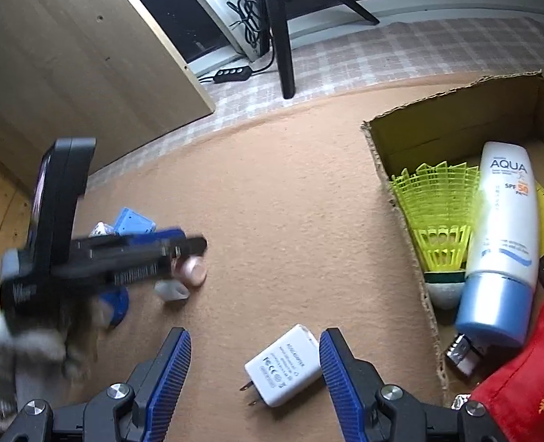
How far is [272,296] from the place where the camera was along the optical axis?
220 millimetres

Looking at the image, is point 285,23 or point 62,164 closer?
point 62,164

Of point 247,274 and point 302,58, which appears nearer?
point 247,274

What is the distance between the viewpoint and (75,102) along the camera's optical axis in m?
0.374

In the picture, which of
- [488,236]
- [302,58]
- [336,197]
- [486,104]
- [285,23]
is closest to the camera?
[488,236]

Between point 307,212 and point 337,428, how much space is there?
16.5cm

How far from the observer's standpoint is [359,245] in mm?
208

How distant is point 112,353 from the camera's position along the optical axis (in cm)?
26.9

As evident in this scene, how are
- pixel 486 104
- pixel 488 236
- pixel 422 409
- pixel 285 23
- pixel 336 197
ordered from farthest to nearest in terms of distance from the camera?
pixel 285 23, pixel 336 197, pixel 486 104, pixel 488 236, pixel 422 409

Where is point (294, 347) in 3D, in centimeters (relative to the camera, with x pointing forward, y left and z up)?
(17.1, -1.5, -7.8)

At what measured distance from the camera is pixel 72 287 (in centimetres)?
14.7

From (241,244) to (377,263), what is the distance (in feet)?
0.383

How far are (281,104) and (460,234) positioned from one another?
0.250 meters

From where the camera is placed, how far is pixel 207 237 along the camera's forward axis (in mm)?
278

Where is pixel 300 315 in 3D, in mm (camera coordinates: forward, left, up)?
(203, -21, -67)

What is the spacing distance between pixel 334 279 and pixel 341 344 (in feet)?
0.349

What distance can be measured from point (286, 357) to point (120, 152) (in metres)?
0.447

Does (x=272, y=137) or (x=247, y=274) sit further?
(x=272, y=137)

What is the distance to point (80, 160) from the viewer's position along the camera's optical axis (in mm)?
150

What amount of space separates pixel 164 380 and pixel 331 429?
5.32 inches

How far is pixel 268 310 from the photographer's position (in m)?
0.216

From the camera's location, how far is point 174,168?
35.9cm

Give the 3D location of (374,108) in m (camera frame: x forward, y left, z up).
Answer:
(0.261, -0.099, 0.111)
